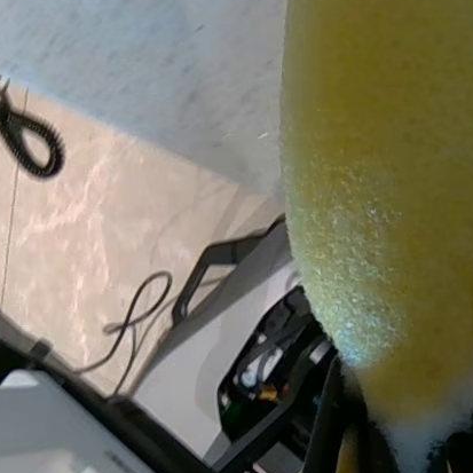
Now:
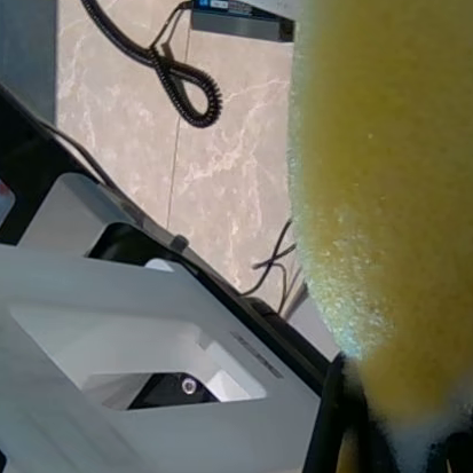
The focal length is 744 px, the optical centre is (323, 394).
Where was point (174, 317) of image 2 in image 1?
[43, 446]
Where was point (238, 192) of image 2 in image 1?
[83, 247]
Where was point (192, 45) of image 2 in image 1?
[32, 95]
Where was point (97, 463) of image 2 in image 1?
out of view
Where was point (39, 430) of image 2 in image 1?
out of view
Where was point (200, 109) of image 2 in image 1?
[42, 160]
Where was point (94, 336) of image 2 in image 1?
out of view
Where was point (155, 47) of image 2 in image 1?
out of view
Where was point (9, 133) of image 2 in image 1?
out of view
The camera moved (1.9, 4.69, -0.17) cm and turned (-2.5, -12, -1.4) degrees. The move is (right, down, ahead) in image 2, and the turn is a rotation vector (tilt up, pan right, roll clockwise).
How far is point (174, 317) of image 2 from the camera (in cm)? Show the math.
Same point in image 1: (43, 446)
Lens distortion: small
Corrected for the turn = (43, 446) rotated by (2.5, 12, 1.4) degrees = (210, 407)
Shift in y = 407 − 317 = 90 px
Pixels from centre = 407 − 394 = 13 px
Depth = (focal length × move down − pixels from centre × move ahead) / shift = (744 × 4.69 − 13 × (-0.17)) / 90 = (3489.36 − (-2.21)) / 90 = 3491.57 / 90 = 38.8 cm
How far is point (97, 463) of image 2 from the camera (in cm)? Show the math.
Same point in image 1: out of view, so can't triangulate
Depth by eye ≈ 23.0 cm
